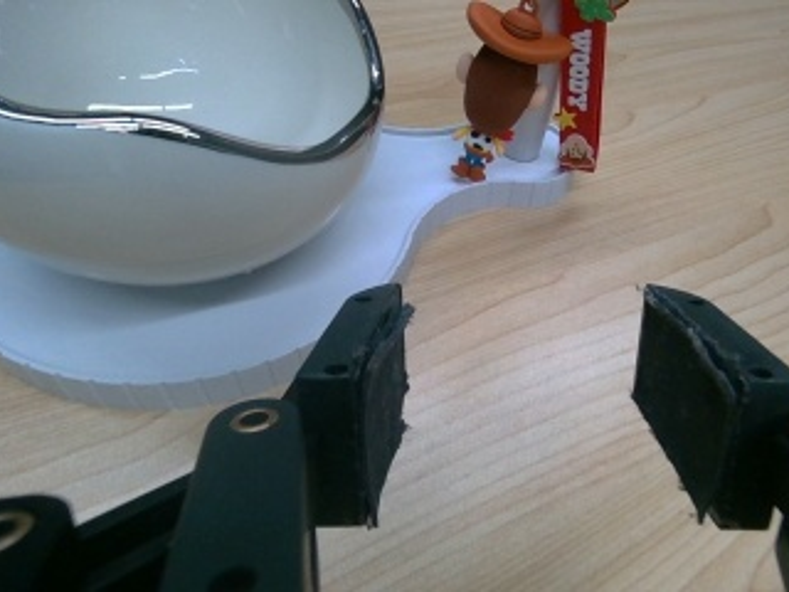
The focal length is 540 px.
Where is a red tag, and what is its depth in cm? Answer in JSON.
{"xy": [578, 117], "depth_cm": 23.1}
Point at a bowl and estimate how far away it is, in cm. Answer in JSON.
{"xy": [163, 122], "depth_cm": 12.1}
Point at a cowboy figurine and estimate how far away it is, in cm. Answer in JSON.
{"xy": [499, 72], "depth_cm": 20.0}
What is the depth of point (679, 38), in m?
0.408
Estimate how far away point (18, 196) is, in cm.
12.3
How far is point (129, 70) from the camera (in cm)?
19.4
